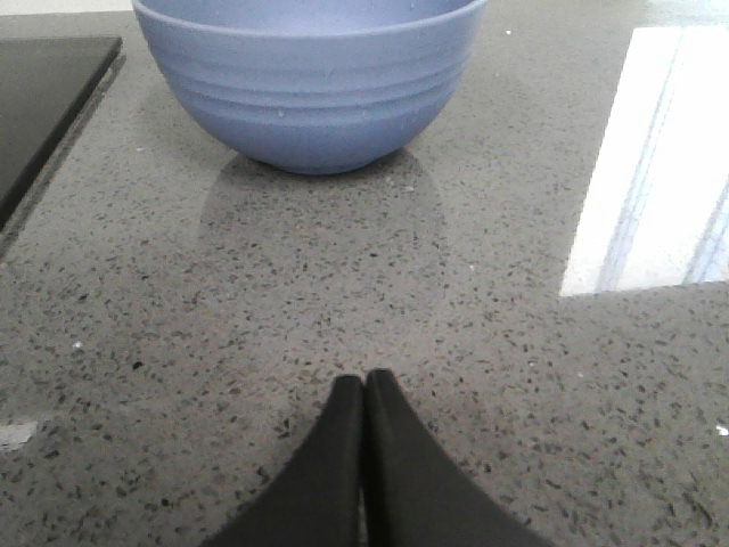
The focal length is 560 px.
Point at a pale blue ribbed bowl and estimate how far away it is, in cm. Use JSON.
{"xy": [308, 80], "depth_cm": 19.5}
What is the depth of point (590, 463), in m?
0.143
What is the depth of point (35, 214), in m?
0.234
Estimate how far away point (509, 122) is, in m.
0.310
